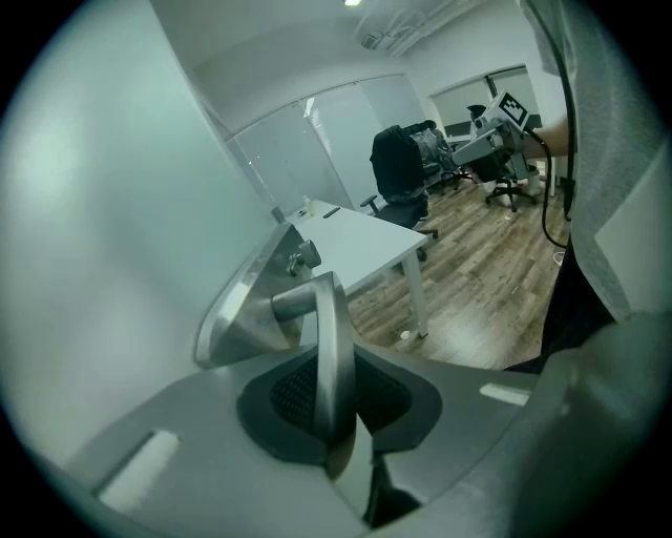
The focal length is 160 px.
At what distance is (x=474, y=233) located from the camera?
1.24 m

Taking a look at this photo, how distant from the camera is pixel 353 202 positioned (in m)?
2.63

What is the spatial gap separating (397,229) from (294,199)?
2.20 metres

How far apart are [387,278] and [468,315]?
29.38 inches

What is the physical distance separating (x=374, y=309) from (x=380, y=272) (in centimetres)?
85.3

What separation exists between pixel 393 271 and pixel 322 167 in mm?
1966

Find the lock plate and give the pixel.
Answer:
(247, 310)

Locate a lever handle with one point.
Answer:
(328, 326)

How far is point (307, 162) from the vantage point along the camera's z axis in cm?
216.9

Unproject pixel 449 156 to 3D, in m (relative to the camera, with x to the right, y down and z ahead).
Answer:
(1.700, -1.638, 1.749)

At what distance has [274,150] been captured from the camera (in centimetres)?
195.5

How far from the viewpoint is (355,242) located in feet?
2.26

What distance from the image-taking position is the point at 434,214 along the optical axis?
1813 mm

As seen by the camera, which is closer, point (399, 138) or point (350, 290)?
point (350, 290)

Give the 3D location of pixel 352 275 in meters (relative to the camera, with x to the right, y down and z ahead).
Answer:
(0.056, 0.033, 0.519)

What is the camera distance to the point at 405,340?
92.9 cm

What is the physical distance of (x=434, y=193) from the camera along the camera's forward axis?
2.23m

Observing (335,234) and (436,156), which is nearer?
(335,234)

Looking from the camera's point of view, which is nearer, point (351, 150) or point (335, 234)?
point (335, 234)
